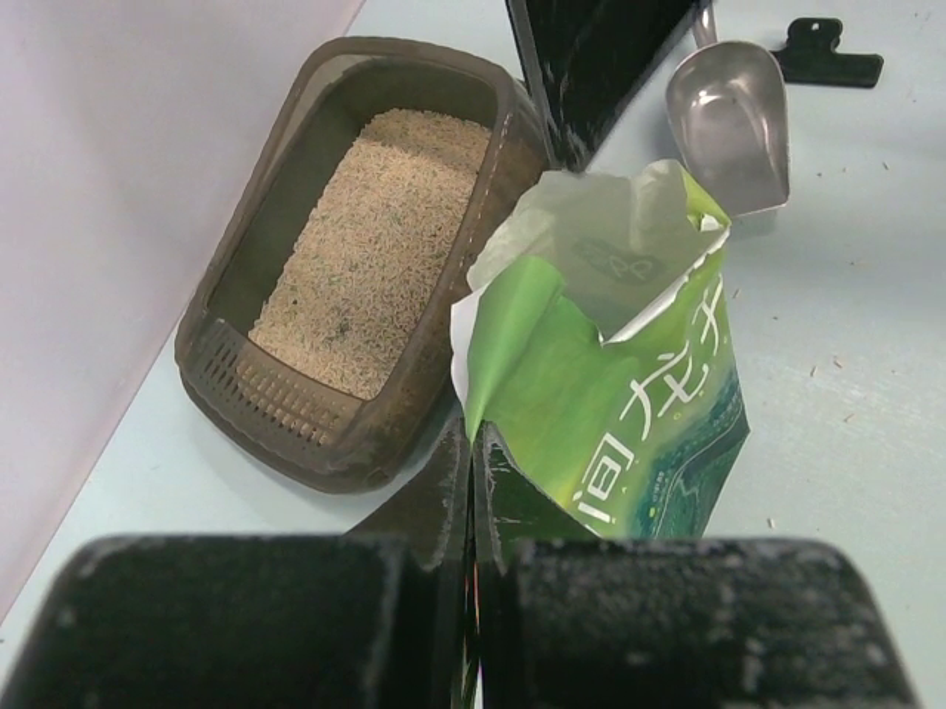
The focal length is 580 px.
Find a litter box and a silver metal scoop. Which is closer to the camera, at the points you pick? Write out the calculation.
Litter box: at (336, 442), depth ≈ 40.9 cm
Silver metal scoop: at (727, 110), depth ≈ 45.6 cm
Depths: 40.9 < 45.6
Answer: litter box
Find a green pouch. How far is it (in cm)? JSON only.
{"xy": [593, 346], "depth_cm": 18.3}
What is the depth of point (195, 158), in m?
0.570
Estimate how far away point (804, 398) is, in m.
0.384
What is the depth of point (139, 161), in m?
0.528
